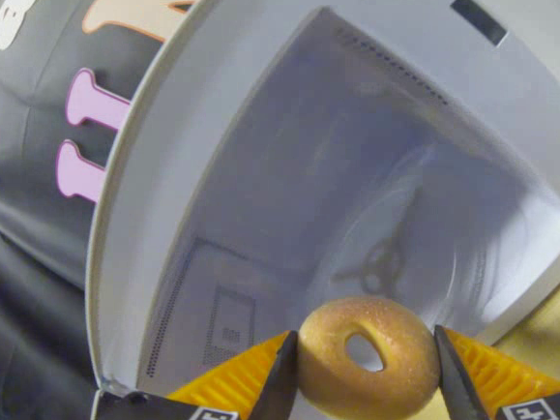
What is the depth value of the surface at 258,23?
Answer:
around 81 mm
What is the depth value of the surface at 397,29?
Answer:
around 79 mm
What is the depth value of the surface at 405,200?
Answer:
around 278 mm
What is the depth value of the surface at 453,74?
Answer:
around 85 mm
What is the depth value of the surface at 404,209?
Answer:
around 274 mm
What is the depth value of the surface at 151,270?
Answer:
around 122 mm
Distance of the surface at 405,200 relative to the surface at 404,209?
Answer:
around 11 mm
